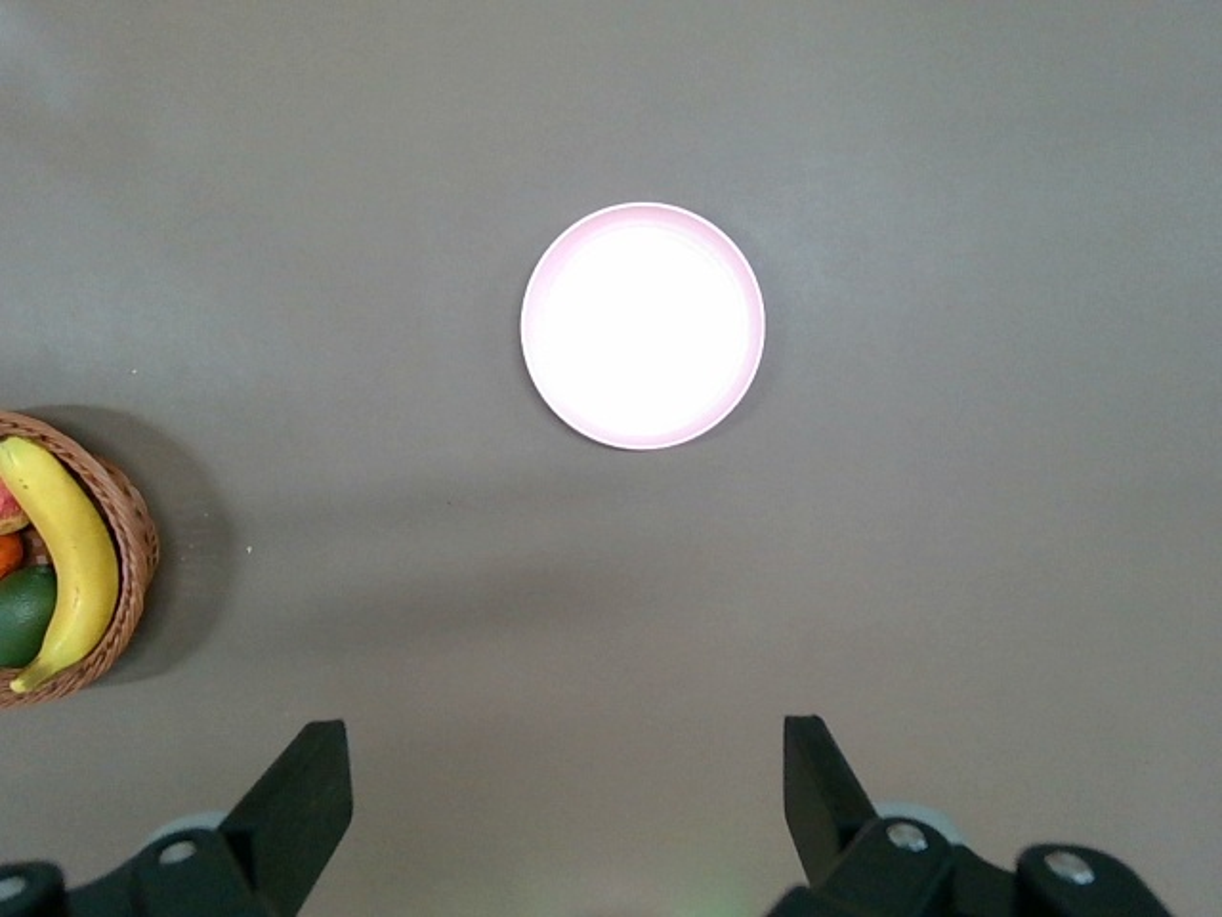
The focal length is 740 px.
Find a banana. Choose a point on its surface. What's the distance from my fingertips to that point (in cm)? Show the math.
Where the fingertips would meet: pixel (567, 730), depth ≈ 16.4 cm
Banana: pixel (65, 516), depth ≈ 56.8 cm
Forward = object depth - fingertip depth = 56.8 - 16.4 = 40.4 cm
Right of the fingertips ≈ -41.6 cm
Down from the fingertips ≈ -1.7 cm
Straight-line distance = √(forward² + right² + down²) = √(40.4² + (-41.6)² + (-1.7)²) = 58.0 cm
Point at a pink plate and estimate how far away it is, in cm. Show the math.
Position in the image: (642, 310)
Edges: (643, 203), (643, 447)
Apparent size = 447 - 203 = 244 px
Real size ≈ 19.5 cm
Depth = focal length × real size / apparent size = 740 × 19.5 / 244 = 59.1 cm
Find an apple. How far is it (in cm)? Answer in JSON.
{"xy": [14, 520], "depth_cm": 58.5}
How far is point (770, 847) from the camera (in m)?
0.680
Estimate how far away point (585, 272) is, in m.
0.599
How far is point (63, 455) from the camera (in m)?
0.573
